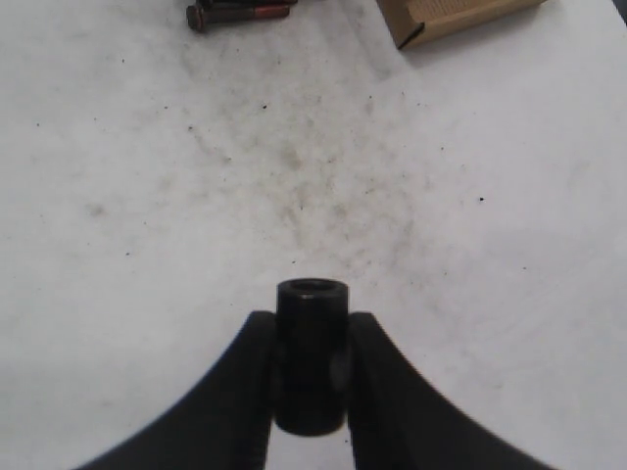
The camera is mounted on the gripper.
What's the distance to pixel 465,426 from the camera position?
0.072 m
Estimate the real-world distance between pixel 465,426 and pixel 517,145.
0.361 m
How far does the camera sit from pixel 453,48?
0.391 m
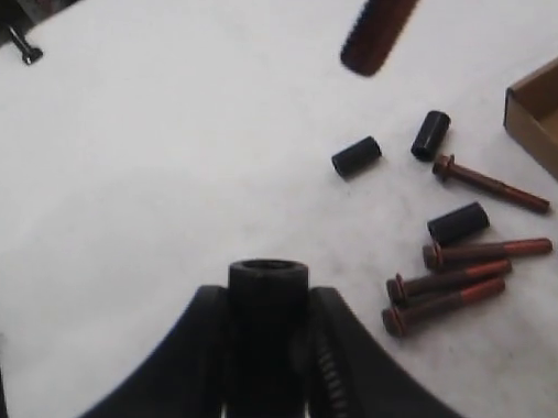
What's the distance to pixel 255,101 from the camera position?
0.462 m
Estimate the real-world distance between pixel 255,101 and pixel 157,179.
0.107 m
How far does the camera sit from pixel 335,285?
0.357 m
